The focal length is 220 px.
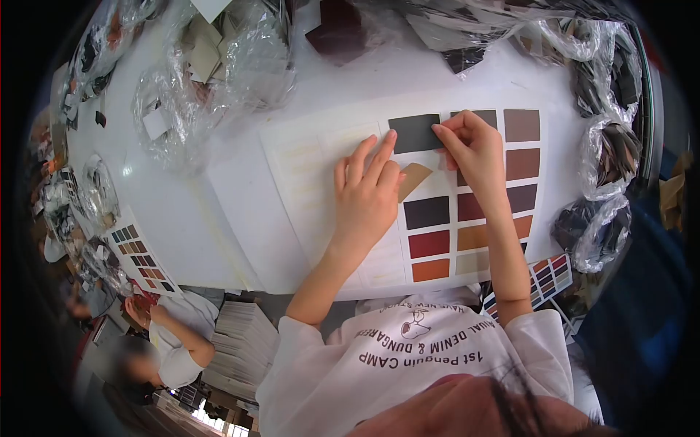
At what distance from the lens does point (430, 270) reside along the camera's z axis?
38.0 cm

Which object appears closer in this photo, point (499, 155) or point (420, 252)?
point (499, 155)

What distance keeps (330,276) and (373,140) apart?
0.19 metres

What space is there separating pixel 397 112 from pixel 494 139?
0.407 ft

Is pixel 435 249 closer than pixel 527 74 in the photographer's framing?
No

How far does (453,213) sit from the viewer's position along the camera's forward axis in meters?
0.32

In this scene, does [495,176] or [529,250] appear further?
[529,250]

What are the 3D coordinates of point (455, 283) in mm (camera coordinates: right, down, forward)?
(186, 126, 393)

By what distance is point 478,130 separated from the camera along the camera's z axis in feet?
0.69

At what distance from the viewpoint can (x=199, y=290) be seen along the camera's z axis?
72.6 cm

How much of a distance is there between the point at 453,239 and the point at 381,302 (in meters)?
0.22

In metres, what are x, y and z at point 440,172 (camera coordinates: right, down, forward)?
(0.112, -0.065, 0.292)

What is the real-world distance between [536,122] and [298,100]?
343 millimetres

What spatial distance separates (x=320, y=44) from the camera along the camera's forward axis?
0.21 m

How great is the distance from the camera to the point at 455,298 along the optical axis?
403mm

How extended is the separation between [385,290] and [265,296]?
5.509 feet

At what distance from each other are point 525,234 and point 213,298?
107.8 cm

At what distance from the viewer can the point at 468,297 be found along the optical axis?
1.298ft

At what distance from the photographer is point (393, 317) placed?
0.29 m

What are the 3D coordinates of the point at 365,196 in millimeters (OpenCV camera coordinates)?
(7, -25, 249)

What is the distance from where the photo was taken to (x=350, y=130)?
274 millimetres
